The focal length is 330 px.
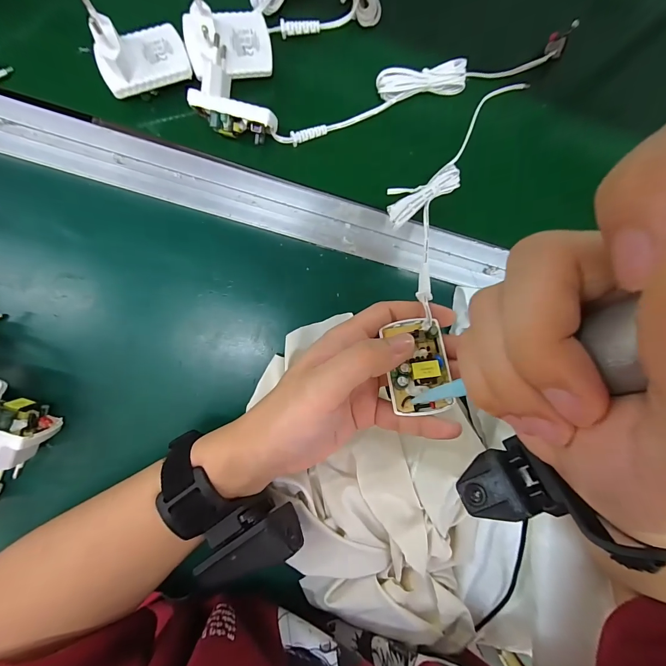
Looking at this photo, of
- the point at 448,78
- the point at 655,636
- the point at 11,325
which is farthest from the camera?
the point at 448,78

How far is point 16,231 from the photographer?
250 mm

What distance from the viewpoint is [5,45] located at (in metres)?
0.283

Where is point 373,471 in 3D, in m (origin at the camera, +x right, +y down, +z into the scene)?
(0.028, 0.096, 0.232)

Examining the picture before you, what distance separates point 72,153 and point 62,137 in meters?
0.016

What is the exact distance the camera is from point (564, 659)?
0.252 metres

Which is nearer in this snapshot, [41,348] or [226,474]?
[226,474]

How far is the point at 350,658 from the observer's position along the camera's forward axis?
0.674 feet

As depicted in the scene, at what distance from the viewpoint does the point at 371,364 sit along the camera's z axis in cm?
17.3

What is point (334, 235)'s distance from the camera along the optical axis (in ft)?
0.904

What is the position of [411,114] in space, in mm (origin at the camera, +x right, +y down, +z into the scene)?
(76, -211, 324)

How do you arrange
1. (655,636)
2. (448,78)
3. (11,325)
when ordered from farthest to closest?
(448,78)
(11,325)
(655,636)

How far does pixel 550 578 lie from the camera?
260mm

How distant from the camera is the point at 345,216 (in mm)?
277

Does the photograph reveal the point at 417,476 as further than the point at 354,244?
No

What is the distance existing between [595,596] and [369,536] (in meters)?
0.200

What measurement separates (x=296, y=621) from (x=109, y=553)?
13.3 cm

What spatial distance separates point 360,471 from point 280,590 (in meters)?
0.135

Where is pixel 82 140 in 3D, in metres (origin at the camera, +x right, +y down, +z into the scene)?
(-0.191, -0.146, 0.254)

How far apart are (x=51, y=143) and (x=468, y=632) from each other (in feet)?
1.616

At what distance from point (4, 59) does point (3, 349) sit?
0.831 ft

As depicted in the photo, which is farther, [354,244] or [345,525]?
[354,244]

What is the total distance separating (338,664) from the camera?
0.666 ft
